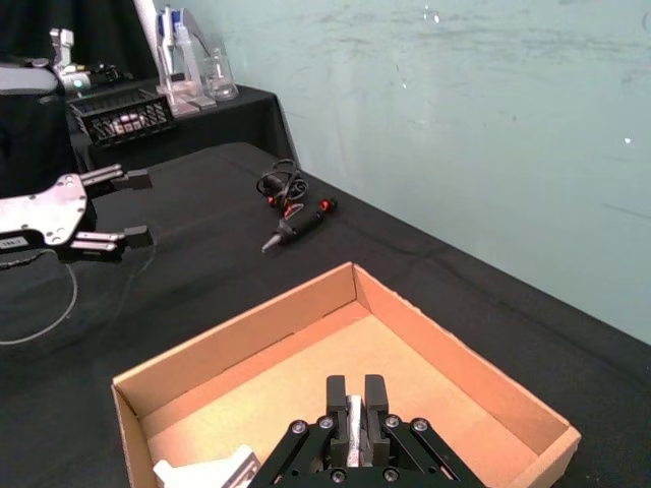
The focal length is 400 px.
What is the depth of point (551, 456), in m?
0.19
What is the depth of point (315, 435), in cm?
13.0
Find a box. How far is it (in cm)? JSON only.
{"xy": [229, 388], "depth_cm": 30.0}
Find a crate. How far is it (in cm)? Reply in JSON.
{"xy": [116, 117], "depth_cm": 103.4}
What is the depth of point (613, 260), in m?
0.56
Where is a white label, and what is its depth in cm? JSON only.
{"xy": [21, 243], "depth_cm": 33.5}
